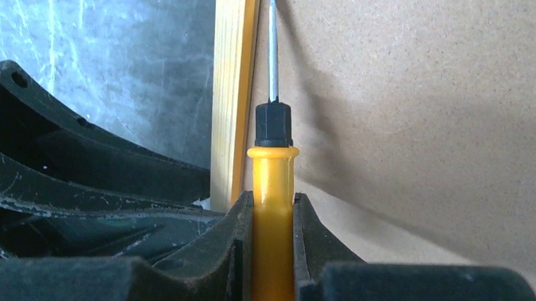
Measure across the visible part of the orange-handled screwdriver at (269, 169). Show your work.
Actual size ≈ 1.5 cm
Endpoints: (253, 169), (293, 170)
Apparent size = √((293 − 253)² + (170 − 169)²) = 40 px
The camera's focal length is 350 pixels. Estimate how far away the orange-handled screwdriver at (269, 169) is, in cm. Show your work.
Depth = focal length × actual size / apparent size = 350 × 1.5 / 40 = 13.1 cm
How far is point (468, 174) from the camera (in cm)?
12.7
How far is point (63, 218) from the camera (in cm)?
14.2
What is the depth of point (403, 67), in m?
0.123
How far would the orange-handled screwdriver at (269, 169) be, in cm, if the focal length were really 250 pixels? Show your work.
Depth = focal length × actual size / apparent size = 250 × 1.5 / 40 = 9.4 cm
